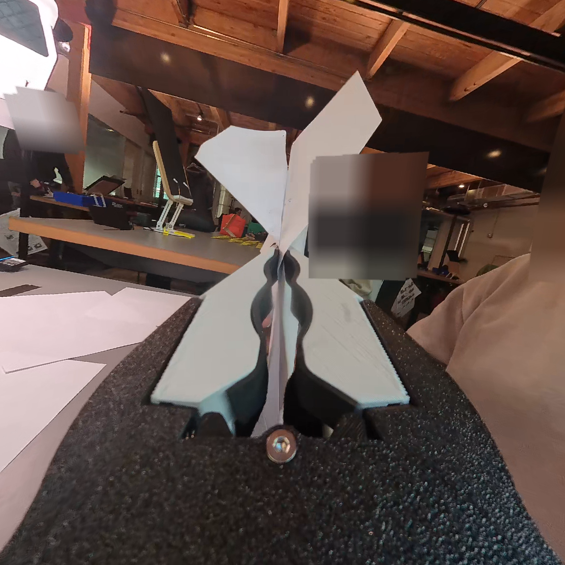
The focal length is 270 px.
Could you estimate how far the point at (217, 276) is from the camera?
I'd say 790 millimetres.
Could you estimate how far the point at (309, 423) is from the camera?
I'd say 180 millimetres.
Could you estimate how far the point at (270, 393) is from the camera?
I'd say 143 millimetres.
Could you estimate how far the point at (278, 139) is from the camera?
I'd say 160 millimetres.
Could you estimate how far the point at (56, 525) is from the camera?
I'd say 46 millimetres.
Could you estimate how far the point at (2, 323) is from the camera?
I'd say 437 millimetres.
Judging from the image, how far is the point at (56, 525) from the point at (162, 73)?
roughly 4832 millimetres
